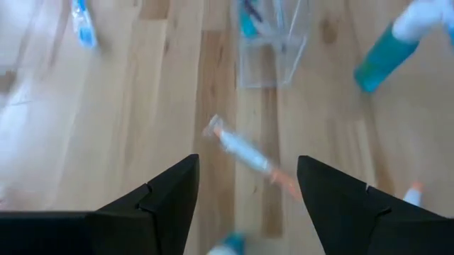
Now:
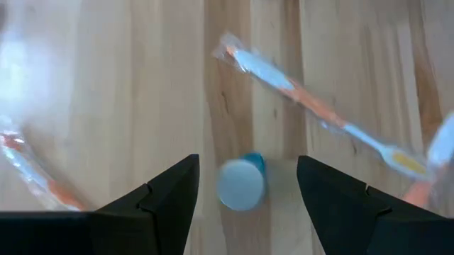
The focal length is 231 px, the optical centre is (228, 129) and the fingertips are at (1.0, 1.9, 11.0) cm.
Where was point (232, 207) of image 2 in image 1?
out of view
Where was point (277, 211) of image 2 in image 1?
out of view
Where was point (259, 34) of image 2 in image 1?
[243, 119]
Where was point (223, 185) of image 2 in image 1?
out of view
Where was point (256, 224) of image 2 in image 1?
out of view
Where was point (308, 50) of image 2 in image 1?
[285, 135]
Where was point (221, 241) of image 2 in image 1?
out of view
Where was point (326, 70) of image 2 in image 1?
[299, 154]
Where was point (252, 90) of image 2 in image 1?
[236, 169]
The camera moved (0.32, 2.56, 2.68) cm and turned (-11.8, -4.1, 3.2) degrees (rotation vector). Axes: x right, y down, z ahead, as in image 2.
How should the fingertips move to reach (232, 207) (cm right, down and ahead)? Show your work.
Match in image 1: out of view, so can't triangulate
Depth ≈ 11.5 cm
Right of the camera = (x − centre x) × depth ÷ focal length = (232 − 228) × 11.5 ÷ 231 = 0.2 cm
Down from the camera = (y − centre y) × depth ÷ focal length = (207 − 129) × 11.5 ÷ 231 = 3.9 cm
From the fingertips = (right, down, depth) − fingertips = (0.2, 3.9, 11.5) − (1.0, 1.9, 11.0) = (-0.8, 2.0, 0.5) cm
Between the fingers? no
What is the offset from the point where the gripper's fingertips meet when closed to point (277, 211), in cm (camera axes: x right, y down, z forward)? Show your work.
Match in image 1: out of view, so can't triangulate
Depth ≈ 19.1 cm
Right of the camera = (x − centre x) × depth ÷ focal length = (277 − 228) × 19.1 ÷ 231 = 4.1 cm
Down from the camera = (y − centre y) × depth ÷ focal length = (211 − 129) × 19.1 ÷ 231 = 6.8 cm
From the fingertips = (right, down, depth) − fingertips = (4.1, 6.8, 19.1) − (1.0, 1.9, 11.0) = (3.1, 4.9, 8.1) cm
Between the fingers? no
